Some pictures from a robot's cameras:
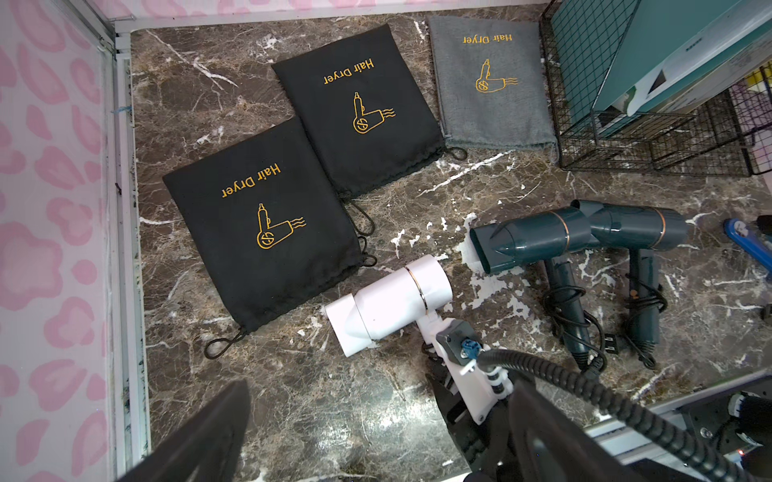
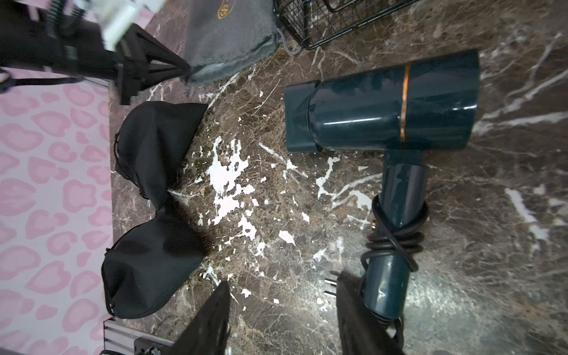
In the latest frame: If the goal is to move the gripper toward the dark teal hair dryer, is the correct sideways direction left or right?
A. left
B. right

B

